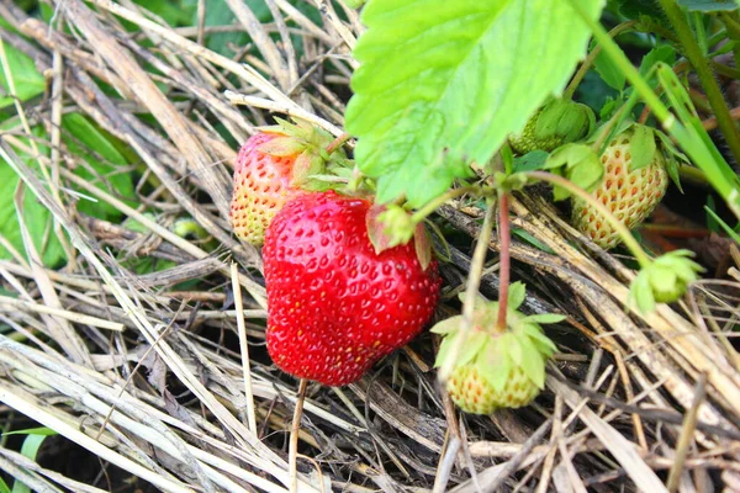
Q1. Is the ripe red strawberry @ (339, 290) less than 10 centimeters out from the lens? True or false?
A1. false

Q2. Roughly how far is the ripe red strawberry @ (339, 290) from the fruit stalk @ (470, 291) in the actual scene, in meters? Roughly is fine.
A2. about 0.04 meters

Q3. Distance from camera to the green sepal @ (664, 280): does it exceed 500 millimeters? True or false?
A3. false

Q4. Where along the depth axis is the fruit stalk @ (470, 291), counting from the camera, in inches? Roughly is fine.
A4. about 9 inches

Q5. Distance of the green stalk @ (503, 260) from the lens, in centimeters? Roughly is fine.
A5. about 23 centimeters

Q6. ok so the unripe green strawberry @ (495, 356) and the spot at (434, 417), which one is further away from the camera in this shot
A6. the spot at (434, 417)

